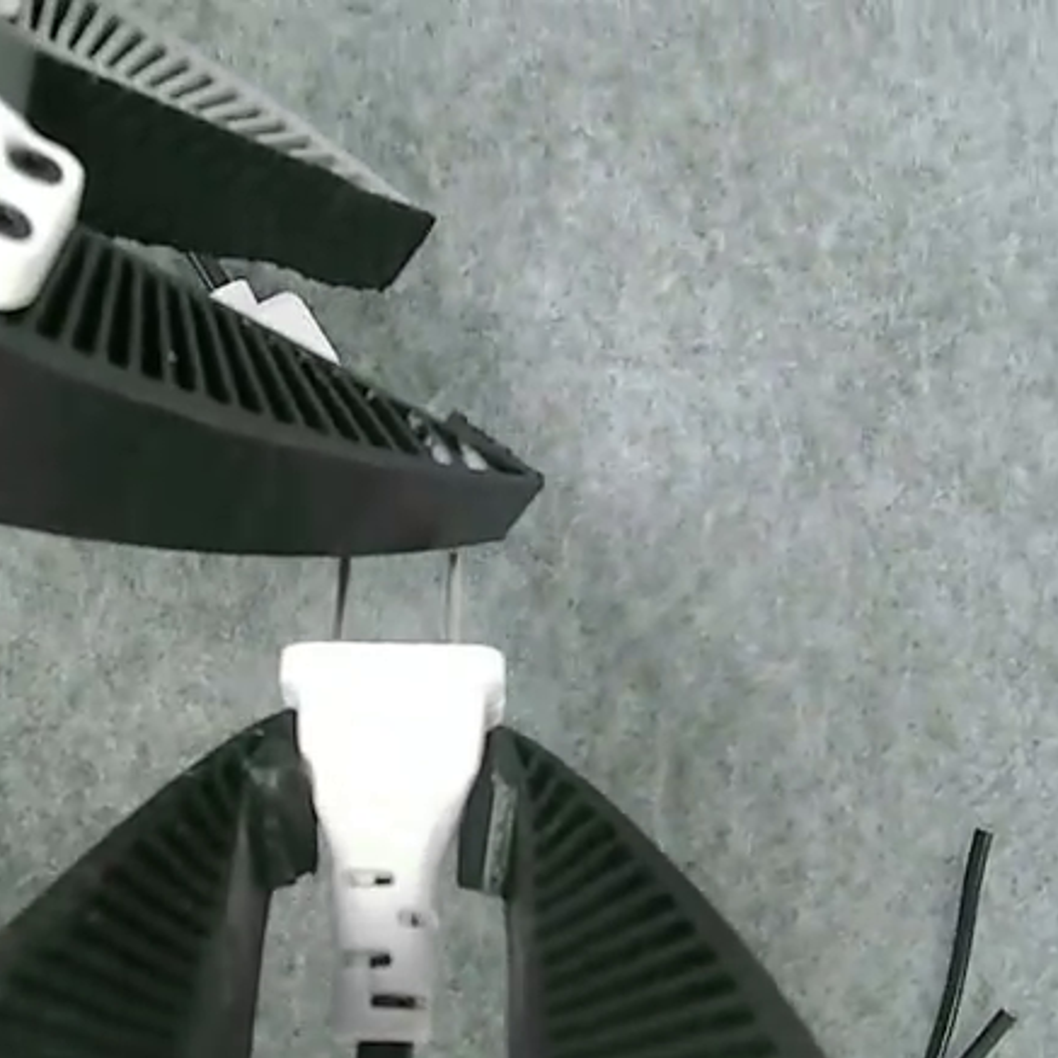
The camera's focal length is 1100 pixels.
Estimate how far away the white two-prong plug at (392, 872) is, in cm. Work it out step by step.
Physical size ≈ 4.7 cm
Endpoints: (392, 642), (392, 1037)
Size in pixels = 1037 - 642 = 395 px
Distance = focal length × physical size / size in pixels = 1100 × 4.7 / 395 = 13.1 cm
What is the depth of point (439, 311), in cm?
28.6
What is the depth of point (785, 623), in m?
0.320
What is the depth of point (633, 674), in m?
0.306
